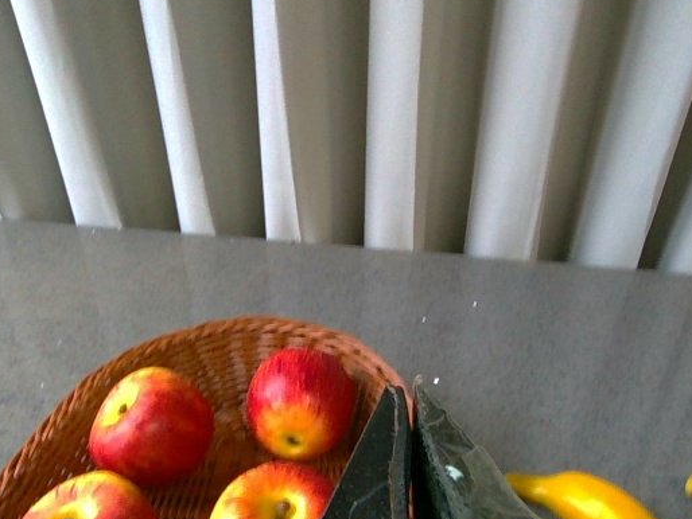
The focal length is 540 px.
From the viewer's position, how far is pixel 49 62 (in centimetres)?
60.3

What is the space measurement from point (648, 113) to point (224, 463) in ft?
1.747

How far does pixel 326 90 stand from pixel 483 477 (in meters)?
0.573

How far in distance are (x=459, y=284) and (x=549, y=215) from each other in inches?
5.76

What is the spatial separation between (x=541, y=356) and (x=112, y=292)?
457 mm

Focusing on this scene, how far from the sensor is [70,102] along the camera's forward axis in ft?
2.061

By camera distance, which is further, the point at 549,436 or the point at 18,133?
the point at 18,133

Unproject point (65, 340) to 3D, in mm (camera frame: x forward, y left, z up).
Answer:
(517, 271, -79)

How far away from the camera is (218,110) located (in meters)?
0.636

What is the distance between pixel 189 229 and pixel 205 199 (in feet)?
0.201

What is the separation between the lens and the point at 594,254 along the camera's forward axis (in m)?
0.658

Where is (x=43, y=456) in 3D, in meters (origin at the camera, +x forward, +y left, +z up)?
(0.320, 0.184, -0.120)

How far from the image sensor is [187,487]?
34.8 centimetres

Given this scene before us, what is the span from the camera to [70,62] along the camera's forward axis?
607 mm

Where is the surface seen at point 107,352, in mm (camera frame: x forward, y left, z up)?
(500, 224, -88)

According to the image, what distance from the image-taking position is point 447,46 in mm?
576

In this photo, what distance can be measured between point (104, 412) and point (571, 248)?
0.572 metres

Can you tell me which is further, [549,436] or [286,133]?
[286,133]

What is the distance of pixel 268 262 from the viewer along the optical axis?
2.156 ft

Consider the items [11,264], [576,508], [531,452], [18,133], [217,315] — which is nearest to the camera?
[576,508]

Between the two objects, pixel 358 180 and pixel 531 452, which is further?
pixel 358 180

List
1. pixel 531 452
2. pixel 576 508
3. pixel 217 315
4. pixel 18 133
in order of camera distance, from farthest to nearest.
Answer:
1. pixel 18 133
2. pixel 217 315
3. pixel 531 452
4. pixel 576 508

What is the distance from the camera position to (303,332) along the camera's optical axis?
410 millimetres
